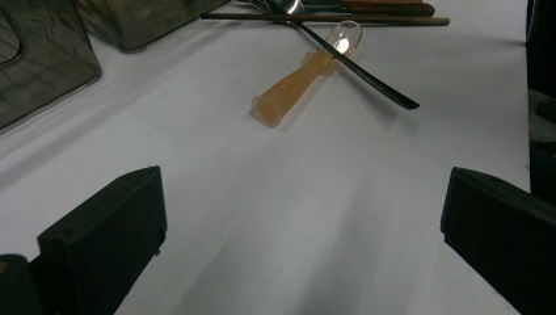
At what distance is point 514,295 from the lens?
64 millimetres

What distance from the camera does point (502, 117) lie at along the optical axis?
8.27 inches

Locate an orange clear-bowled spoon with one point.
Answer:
(304, 72)

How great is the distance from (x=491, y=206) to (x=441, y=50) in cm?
24.5

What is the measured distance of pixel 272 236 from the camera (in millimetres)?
130

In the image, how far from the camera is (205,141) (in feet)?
0.53

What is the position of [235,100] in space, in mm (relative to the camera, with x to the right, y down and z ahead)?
(-28, -37, 184)

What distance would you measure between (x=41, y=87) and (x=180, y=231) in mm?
114

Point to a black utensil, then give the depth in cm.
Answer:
[366,75], 19.9 cm

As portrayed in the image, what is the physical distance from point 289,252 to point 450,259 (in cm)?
7.8

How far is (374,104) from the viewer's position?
0.656ft

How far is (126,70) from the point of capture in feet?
0.62

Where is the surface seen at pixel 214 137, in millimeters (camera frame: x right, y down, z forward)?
(-36, -12, 163)

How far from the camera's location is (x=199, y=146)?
157mm

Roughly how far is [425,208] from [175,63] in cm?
18.4

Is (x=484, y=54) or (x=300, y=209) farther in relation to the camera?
(x=484, y=54)

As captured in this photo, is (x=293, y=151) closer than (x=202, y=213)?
No

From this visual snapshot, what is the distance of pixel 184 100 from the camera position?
0.18 metres
